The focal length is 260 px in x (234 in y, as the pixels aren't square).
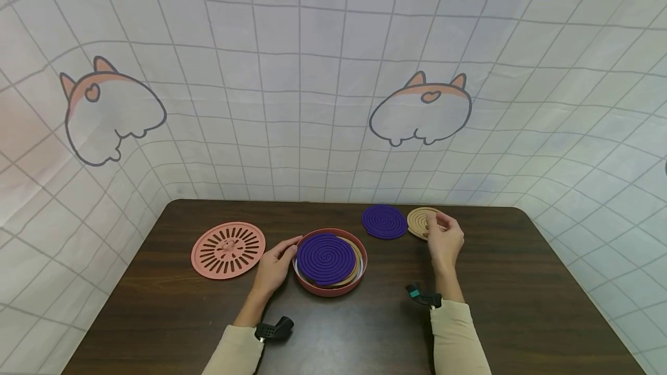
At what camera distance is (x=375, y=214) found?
2.304 feet

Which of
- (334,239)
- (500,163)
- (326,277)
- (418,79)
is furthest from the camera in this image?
(500,163)

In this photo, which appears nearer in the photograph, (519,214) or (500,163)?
(500,163)

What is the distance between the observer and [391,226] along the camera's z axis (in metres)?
0.675

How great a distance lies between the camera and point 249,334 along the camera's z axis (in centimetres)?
42.6

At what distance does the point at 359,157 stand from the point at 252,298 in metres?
0.392

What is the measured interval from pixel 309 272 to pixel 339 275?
6.2 cm

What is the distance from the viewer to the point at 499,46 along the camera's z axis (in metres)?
0.431

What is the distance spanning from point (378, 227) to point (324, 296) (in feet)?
0.768

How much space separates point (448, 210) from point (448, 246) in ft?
0.999

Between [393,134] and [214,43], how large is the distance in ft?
1.227

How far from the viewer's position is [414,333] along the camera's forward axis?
19.40 inches

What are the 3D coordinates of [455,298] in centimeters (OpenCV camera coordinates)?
(21.6, 21.8, 46.0)

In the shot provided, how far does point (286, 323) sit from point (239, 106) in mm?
456

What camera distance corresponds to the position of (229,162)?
623mm

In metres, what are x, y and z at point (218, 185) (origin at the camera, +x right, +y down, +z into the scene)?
(-0.309, -0.007, 0.692)

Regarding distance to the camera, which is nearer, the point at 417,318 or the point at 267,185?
the point at 417,318

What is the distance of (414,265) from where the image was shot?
0.614 metres

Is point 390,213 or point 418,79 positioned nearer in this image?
point 418,79

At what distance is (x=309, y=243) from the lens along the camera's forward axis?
567mm

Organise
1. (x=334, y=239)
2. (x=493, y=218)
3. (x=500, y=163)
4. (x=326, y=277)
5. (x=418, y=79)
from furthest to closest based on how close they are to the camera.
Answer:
(x=493, y=218)
(x=500, y=163)
(x=334, y=239)
(x=326, y=277)
(x=418, y=79)

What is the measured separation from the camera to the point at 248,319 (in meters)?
0.452

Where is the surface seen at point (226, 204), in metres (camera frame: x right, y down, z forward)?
(-0.302, 0.052, 0.726)
